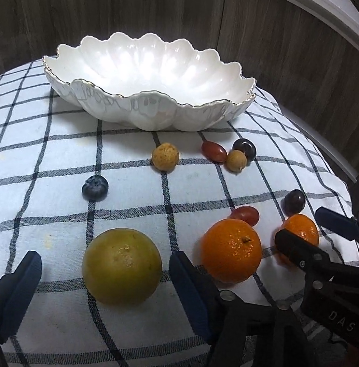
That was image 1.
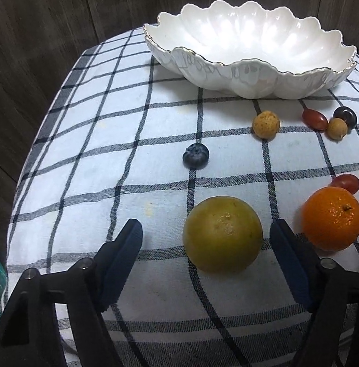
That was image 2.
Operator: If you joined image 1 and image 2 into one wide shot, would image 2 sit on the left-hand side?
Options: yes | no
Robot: yes
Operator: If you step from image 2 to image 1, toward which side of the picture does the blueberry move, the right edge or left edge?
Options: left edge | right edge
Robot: left edge
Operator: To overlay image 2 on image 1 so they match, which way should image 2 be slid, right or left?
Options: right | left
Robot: left
